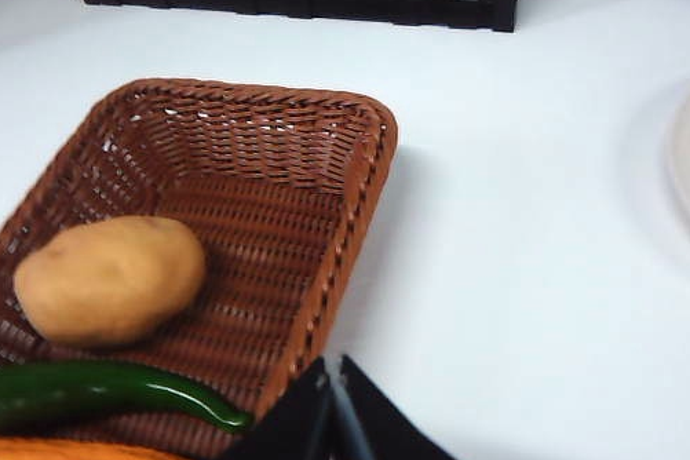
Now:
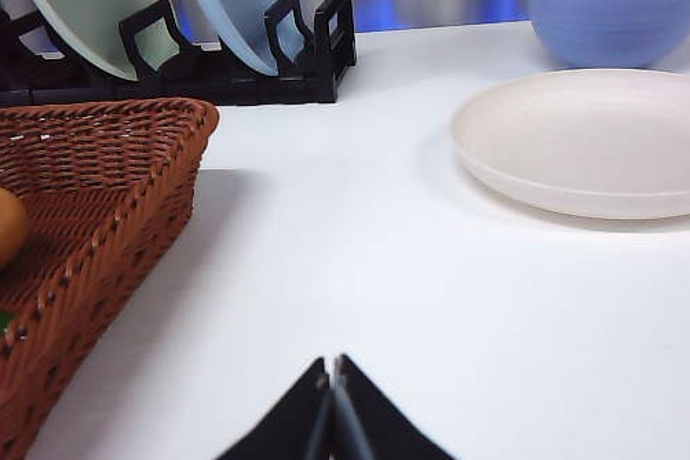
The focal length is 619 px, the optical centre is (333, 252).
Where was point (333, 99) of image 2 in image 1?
[512, 26]
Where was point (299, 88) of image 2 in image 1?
[471, 8]
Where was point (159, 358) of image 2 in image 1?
hidden
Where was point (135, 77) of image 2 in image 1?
out of view
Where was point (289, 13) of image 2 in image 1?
out of view
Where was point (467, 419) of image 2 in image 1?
out of view
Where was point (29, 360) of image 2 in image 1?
out of view
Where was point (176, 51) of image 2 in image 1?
out of view
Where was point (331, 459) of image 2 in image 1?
on the gripper
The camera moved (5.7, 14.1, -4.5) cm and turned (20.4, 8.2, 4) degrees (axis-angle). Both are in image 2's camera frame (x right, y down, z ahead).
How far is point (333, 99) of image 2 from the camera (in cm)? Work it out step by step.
Match in image 1: (512, 26)
Lens distortion: small
Without the rotation = (512, 26) rotated by (-20.4, -8.2, -4) degrees = (403, 251)
Disparity in y = 251 - 99 = 152 px
Pixels from centre = 251 - 252 = -1 px
Depth = (focal length * move down - pixels from centre * move ahead) / disparity = (619 * 14.1 - (-1) * (-4.5)) / 152 = (8727.9 - 4.5) / 152 = 8723.4 / 152 = 57.4 cm
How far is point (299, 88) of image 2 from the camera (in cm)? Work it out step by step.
Match in image 1: (471, 8)
Lens distortion: small
Without the rotation = (471, 8) rotated by (-20.4, -8.2, -4) degrees = (365, 237)
Disparity in y = 237 - 88 = 149 px
Pixels from centre = 237 - 252 = -15 px
Depth = (focal length * move down - pixels from centre * move ahead) / disparity = (619 * 14.1 - (-15) * (-4.5)) / 149 = (8727.9 - 67.5) / 149 = 8660.4 / 149 = 58.1 cm
